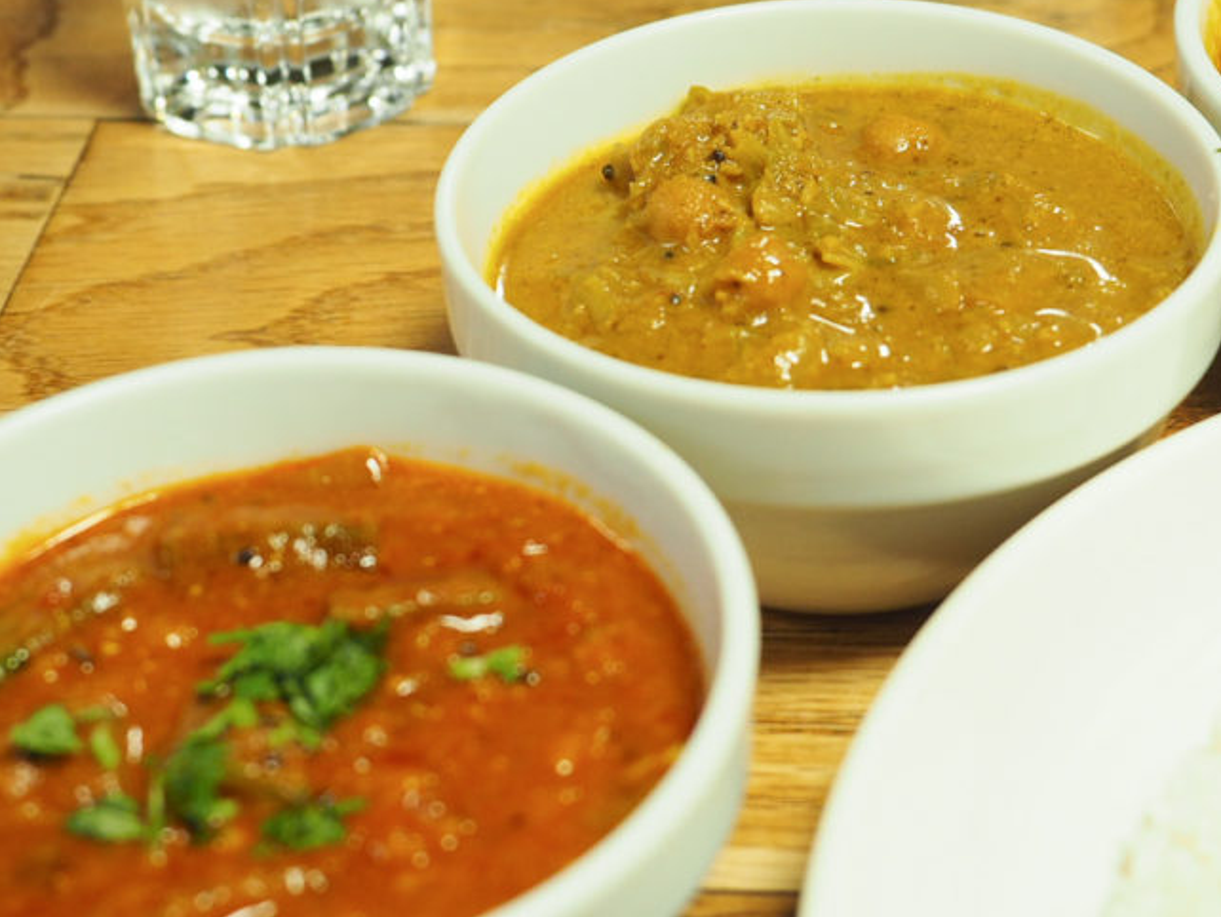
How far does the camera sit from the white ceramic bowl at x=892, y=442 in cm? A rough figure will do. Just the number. 43
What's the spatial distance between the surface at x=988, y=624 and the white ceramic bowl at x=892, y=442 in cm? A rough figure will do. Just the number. 3
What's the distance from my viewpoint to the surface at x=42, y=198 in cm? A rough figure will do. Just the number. 58
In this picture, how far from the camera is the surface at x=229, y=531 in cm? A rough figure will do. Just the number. 42
